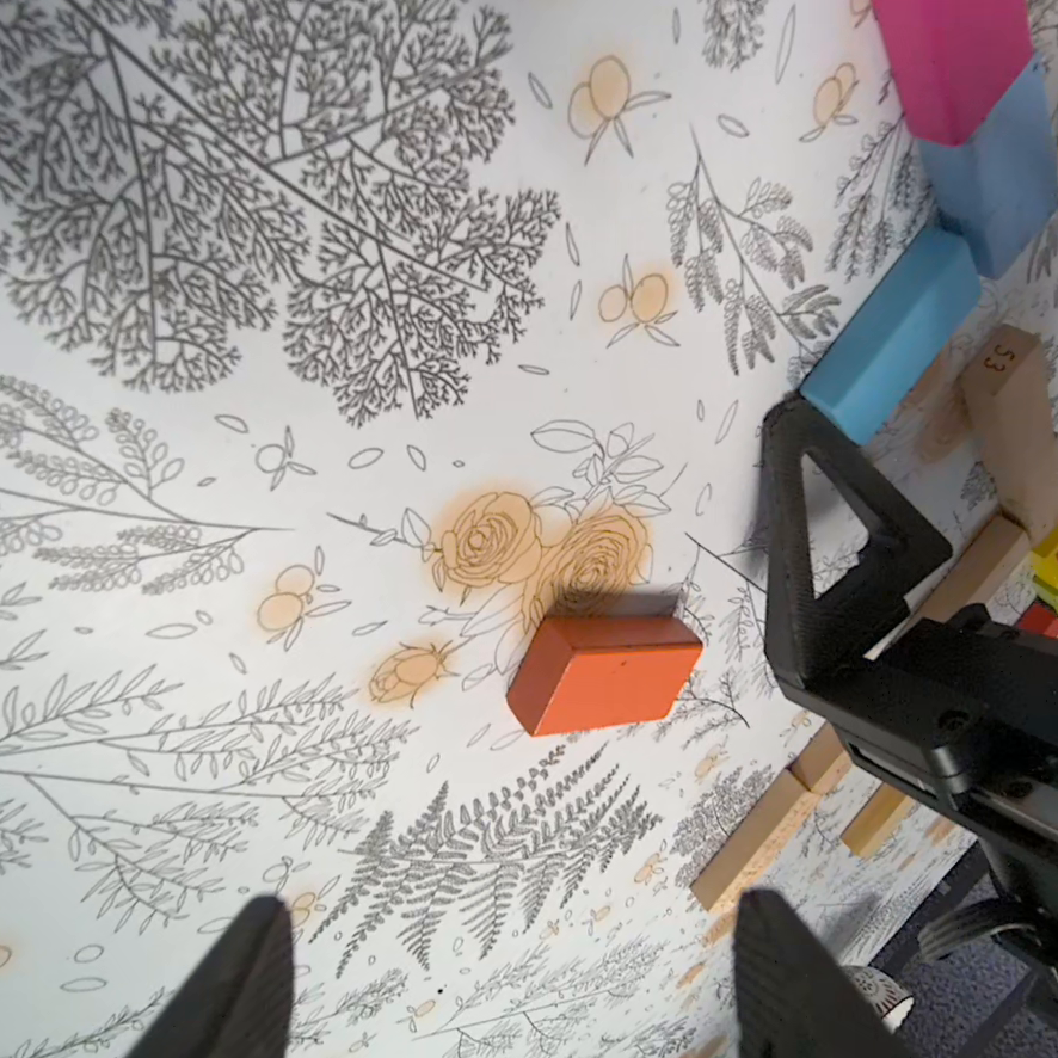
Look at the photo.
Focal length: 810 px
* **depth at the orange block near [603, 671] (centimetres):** 22.9
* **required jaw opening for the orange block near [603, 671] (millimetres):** 33
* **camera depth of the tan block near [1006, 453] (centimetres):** 31.9
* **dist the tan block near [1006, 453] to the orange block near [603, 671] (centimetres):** 20.2
